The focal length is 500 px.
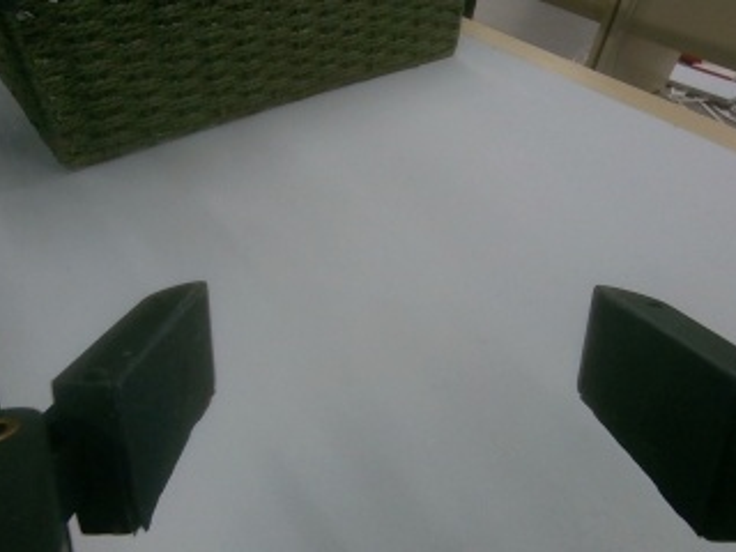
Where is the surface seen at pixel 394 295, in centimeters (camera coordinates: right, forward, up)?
(1.4, 26.5, -1.0)

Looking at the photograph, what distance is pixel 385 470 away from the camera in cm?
19.8

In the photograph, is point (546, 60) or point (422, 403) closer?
point (422, 403)

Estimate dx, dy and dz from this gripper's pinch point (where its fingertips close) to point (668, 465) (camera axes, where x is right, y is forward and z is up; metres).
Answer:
(0.041, -0.034, -0.023)

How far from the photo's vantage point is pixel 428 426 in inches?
8.36

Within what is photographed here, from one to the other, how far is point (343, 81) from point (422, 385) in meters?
0.307

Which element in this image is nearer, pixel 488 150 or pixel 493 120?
pixel 488 150

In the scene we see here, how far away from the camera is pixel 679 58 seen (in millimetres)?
2228

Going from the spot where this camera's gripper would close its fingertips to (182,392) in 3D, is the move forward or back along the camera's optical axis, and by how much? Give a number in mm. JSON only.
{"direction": "back", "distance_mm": 31}

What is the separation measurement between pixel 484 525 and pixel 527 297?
124 mm

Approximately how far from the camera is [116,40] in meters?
0.300

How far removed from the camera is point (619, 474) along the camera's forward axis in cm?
20.3

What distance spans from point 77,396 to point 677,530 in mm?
213

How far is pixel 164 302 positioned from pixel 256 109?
339 mm

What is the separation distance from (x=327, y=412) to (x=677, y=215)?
0.879ft

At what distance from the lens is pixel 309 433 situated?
206 millimetres

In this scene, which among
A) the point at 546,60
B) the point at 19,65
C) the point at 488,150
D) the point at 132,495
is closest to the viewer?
the point at 132,495

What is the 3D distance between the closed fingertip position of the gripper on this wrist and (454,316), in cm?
15.0

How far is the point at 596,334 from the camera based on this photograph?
0.311 ft

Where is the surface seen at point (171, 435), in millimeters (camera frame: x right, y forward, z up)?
(-31, 78, -25)

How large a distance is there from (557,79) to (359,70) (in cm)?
18.9

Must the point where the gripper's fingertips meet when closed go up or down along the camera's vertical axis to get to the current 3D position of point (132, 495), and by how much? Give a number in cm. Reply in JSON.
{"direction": "down", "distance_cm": 2.3}

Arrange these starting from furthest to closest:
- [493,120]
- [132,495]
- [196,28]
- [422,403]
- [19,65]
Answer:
[493,120] > [196,28] > [19,65] > [422,403] > [132,495]

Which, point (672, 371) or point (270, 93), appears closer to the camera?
point (672, 371)

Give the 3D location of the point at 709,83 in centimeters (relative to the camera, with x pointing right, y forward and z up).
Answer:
(144.7, 215.5, 81.5)

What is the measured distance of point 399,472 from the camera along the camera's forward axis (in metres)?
0.198

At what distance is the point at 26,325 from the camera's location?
0.234 metres
